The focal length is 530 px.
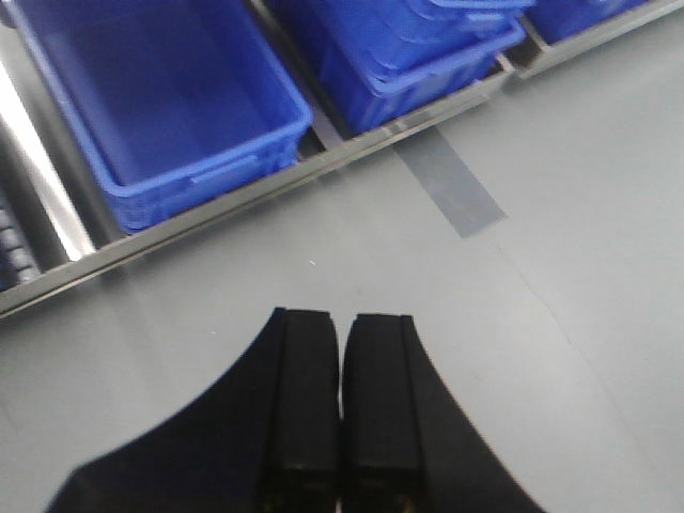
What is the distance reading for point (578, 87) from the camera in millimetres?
1542

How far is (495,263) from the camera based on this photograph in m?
1.29

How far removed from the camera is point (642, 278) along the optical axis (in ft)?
4.41

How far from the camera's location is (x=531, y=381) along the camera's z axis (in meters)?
1.19

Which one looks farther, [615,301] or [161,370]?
[615,301]

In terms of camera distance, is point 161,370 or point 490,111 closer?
point 161,370

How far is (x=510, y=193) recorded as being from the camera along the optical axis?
4.465 ft

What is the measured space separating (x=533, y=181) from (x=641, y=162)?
1.151ft

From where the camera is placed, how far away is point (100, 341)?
1040mm

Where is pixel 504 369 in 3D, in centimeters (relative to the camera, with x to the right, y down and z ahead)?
(38.5, 29.9, 117.9)

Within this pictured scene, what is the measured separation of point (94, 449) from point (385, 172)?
0.86 metres

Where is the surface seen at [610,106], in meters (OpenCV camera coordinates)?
(0.810, -0.371, 1.549)

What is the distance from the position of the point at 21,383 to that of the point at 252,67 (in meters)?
0.73

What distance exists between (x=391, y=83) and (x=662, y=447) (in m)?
1.01

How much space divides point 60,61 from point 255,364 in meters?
1.20

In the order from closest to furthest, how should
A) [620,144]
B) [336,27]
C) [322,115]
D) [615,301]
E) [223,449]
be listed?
[223,449] → [336,27] → [322,115] → [615,301] → [620,144]

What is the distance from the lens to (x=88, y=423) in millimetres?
983

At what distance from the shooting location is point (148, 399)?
3.329 ft

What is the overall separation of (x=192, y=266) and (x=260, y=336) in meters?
1.04

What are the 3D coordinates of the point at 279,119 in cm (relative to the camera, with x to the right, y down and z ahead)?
(-9.7, -21.7, 100.2)

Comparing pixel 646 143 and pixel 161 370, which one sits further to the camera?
pixel 646 143

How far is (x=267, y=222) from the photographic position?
118.4 cm

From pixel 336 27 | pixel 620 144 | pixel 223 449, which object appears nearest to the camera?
pixel 223 449
